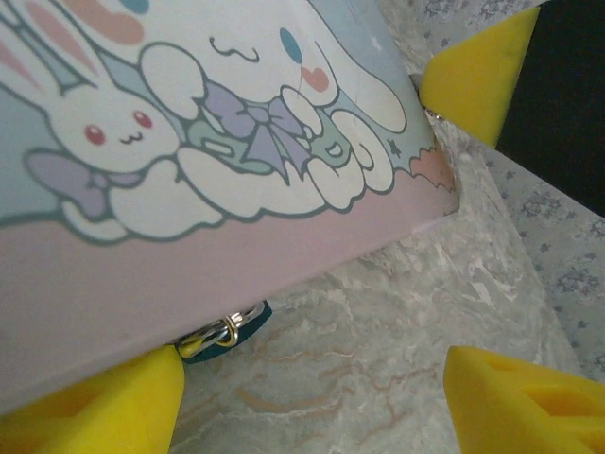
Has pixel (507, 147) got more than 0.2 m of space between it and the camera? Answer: No
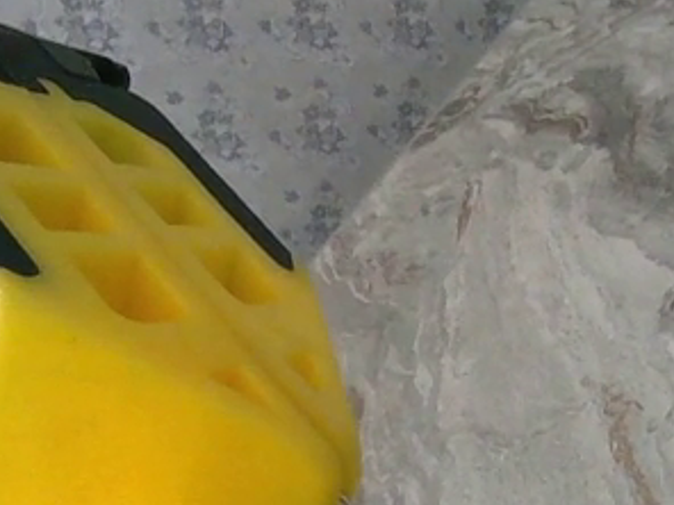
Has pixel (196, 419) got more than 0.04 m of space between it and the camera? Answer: Yes
